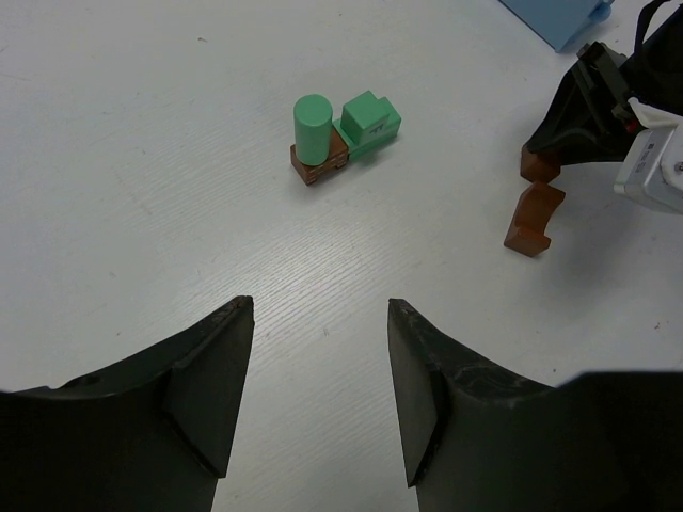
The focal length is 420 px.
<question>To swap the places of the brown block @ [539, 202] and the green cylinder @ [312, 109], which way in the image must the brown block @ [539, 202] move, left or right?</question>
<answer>left</answer>
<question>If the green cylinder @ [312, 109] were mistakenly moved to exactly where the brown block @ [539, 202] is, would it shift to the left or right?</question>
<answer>right</answer>
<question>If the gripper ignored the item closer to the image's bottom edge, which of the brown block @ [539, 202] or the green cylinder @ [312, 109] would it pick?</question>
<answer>the green cylinder</answer>
